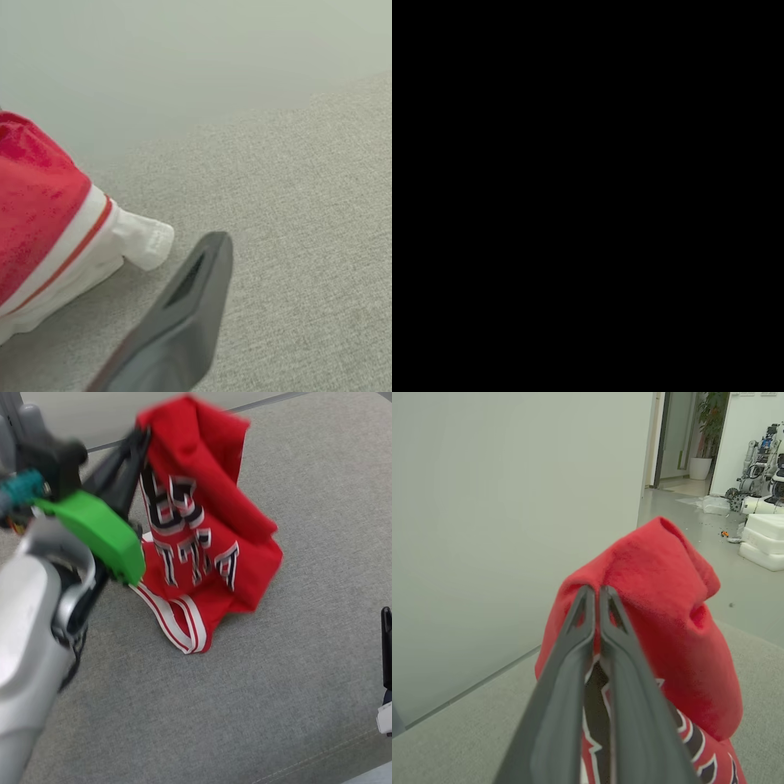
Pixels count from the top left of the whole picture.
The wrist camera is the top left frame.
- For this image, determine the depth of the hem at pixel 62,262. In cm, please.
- 22.9 centimeters.
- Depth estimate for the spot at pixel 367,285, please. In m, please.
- 0.226 meters.
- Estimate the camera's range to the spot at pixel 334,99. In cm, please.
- 43.8 centimeters.
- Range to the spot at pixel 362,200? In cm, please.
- 28.2 centimeters.
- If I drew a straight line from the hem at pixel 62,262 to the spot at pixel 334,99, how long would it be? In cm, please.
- 30.8 centimeters.
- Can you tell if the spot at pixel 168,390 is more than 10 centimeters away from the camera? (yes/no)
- No.
